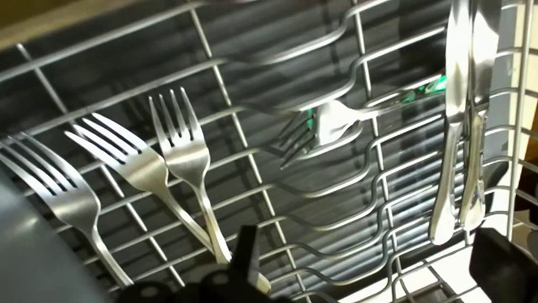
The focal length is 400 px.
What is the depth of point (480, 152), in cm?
31.2
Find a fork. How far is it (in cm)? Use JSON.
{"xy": [60, 187], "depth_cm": 23.4}
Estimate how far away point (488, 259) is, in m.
0.145
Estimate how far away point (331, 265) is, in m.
0.356
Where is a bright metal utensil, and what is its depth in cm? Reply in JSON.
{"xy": [317, 126], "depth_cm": 23.1}
